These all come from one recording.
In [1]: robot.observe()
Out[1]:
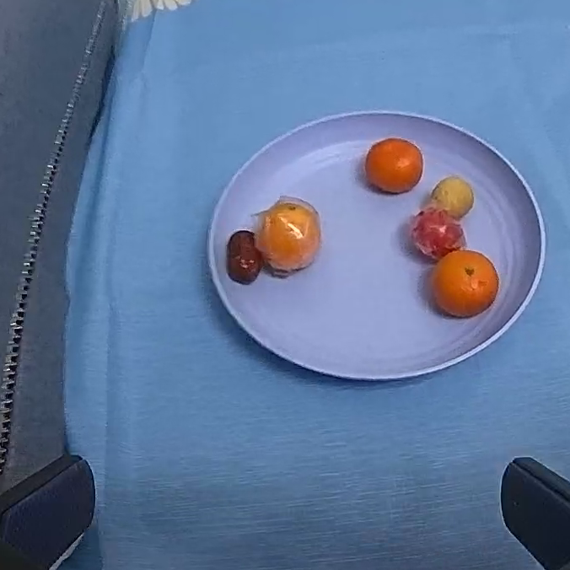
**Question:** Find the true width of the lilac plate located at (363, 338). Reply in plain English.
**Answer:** For the lilac plate located at (363, 338), the width is 19.9 centimeters.

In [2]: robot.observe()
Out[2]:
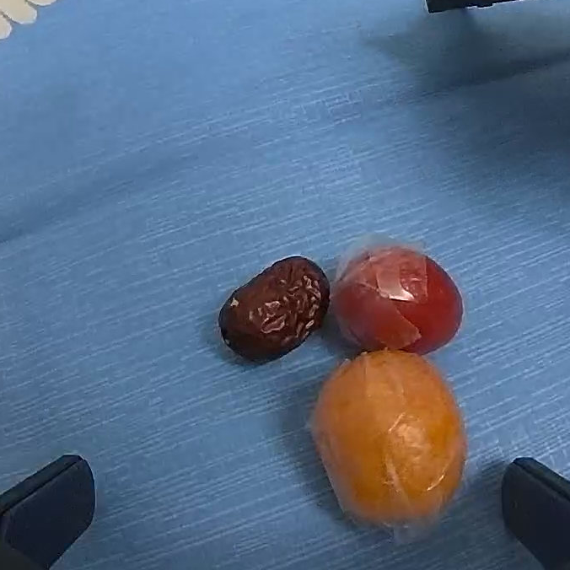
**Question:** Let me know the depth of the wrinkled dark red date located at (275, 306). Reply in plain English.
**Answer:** In this image, the depth of the wrinkled dark red date located at (275, 306) is roughly 16.1 centimeters.

